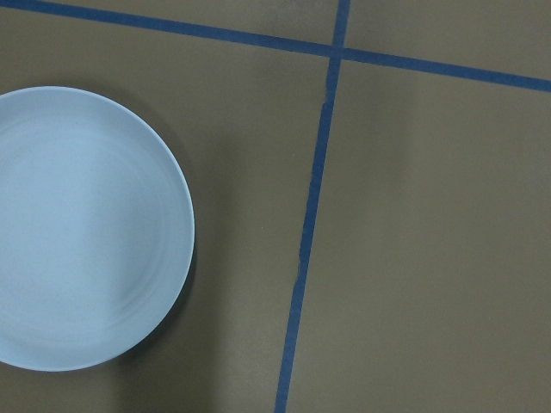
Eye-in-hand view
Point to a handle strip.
not visible
please estimate depth for point (x=10, y=341)
approximately 327 millimetres
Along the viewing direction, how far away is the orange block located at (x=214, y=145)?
no orange block in this image
Find a blue plate. Give the pixel, then the depth in millimetres.
(x=81, y=227), 342 millimetres
